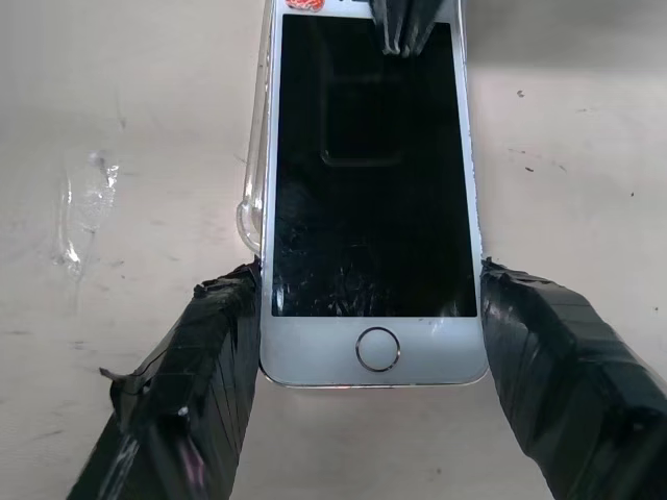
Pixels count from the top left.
### If you crop this photo from the top edge downward, is the white smartphone the last of the two to be cut away, compared with the home button @ column 378, row 348?
no

### Suppose a haze effect is added that grows stronger toward the top of the picture; which of the white smartphone or the home button @ column 378, row 348 looks hazier?
the white smartphone

